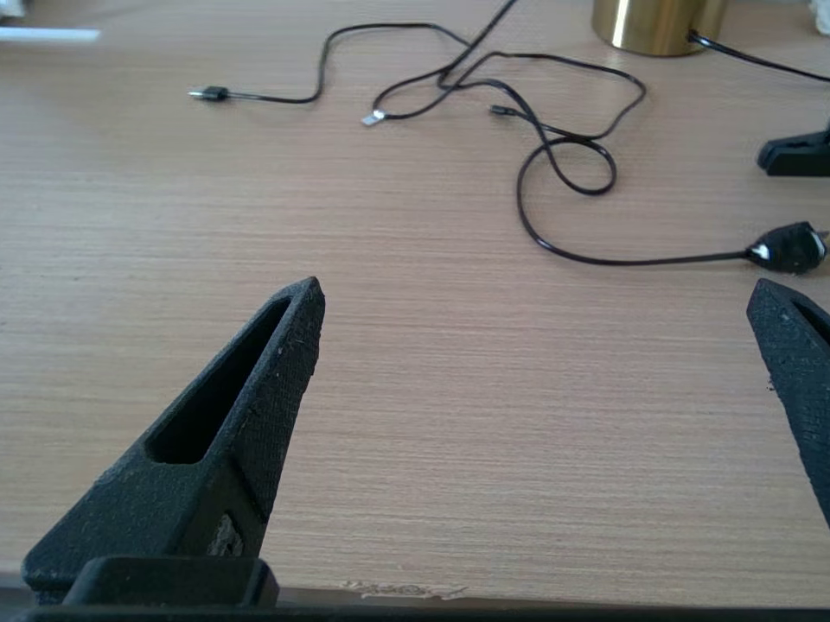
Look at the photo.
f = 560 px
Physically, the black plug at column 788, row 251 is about 47 millimeters in length.
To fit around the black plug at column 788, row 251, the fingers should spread 30 millimeters.
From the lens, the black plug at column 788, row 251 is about 336 millimeters away.
